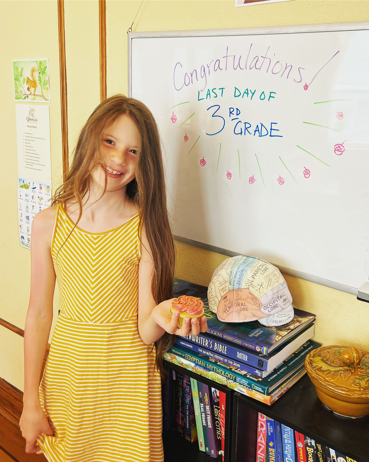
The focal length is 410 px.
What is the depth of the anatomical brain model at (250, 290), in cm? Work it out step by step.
Edges: (207, 296), (291, 296)
Real span ≈ 21.0 cm
Span in pixels = 291 − 207 = 84 px
Distance from the camera = focal length × real span ÷ span in pixels = 410 × 21.0 ÷ 84 = 102.5 cm
